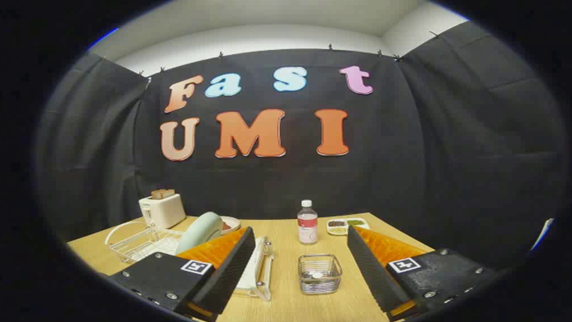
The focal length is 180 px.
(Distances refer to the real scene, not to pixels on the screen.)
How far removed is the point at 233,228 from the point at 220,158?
15.70 inches

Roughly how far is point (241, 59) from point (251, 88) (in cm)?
26.8

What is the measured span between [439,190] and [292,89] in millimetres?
977

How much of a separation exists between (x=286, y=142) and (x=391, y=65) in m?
0.864

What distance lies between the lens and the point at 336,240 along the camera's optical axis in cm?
53.5

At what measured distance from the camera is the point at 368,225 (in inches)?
24.67

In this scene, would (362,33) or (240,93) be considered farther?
(362,33)

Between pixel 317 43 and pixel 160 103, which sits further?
pixel 317 43

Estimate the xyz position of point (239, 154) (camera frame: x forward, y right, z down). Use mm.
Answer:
(861, -221, -35)

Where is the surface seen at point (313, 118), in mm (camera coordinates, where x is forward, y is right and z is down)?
(857, 131, -233)

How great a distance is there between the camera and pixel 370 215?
74.5 cm

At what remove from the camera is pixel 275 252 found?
0.475m

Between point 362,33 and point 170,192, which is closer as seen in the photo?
point 170,192

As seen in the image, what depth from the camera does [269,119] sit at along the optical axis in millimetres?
865

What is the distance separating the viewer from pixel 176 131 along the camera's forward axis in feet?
2.942

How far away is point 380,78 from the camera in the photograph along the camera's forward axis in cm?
86.8

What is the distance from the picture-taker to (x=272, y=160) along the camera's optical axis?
0.850 meters

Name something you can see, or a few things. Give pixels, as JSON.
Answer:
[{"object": "dish rack", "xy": [136, 240]}, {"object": "tabletop", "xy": [291, 305]}]
